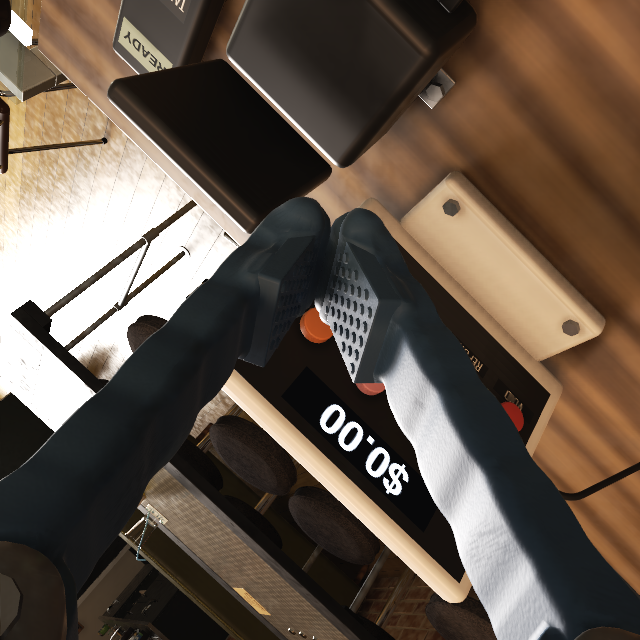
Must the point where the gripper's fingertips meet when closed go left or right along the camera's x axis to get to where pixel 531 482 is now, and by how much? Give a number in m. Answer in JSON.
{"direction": "right", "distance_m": 0.034}

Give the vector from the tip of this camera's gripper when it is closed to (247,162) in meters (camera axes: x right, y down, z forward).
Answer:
(-0.047, -0.080, 0.211)

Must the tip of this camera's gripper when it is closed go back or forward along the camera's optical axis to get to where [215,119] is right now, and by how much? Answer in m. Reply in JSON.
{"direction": "forward", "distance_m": 0.218}

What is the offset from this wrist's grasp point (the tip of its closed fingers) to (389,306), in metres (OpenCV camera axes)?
(0.015, 0.016, -0.038)

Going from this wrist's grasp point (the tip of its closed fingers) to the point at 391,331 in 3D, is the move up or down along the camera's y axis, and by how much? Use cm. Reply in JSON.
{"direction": "down", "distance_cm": 2.2}

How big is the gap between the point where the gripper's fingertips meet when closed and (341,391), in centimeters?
28.1

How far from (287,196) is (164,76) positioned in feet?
0.351

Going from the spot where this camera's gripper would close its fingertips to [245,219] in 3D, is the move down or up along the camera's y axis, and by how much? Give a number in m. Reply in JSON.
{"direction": "up", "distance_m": 0.040}

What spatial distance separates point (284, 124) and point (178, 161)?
0.394 feet

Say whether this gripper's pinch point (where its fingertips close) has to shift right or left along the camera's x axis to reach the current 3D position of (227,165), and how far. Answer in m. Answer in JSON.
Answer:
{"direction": "left", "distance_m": 0.057}

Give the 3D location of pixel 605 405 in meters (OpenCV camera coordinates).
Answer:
(0.265, 0.079, 0.569)

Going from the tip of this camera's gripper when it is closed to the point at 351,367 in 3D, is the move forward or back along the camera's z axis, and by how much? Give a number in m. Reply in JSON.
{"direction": "back", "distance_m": 0.026}

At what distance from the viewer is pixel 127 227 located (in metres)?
2.996

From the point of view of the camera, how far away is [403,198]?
548 mm

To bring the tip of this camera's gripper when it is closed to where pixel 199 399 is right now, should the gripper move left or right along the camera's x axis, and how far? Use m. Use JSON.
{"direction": "left", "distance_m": 0.025}

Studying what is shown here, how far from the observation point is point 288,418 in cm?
42.0

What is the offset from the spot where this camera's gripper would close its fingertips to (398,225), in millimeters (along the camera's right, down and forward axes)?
(68, -64, 363)

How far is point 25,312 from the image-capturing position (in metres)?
1.768

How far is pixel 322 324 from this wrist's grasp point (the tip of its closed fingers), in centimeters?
27.5

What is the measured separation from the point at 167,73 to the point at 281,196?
107 mm
